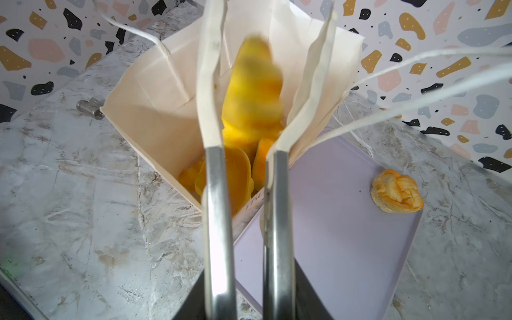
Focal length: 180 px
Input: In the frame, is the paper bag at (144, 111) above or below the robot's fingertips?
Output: above
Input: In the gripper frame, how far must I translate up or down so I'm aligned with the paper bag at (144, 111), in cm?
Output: up 5.2
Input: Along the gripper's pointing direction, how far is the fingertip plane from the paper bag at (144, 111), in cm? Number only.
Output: 9.5
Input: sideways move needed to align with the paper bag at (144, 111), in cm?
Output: left 9.1
